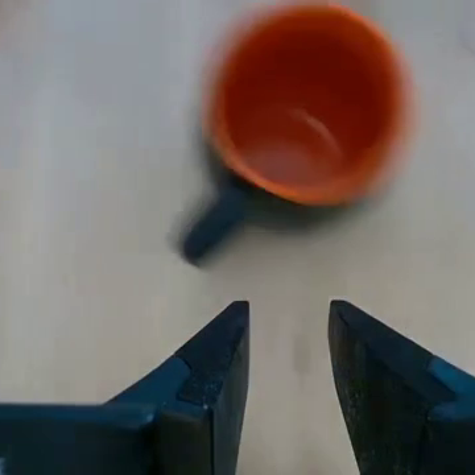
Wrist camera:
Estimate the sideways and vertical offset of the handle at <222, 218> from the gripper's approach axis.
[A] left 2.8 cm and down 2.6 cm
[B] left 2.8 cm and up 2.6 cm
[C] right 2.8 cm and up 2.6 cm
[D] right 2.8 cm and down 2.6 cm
[A]

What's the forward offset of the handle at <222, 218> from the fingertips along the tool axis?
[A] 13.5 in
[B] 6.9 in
[B]

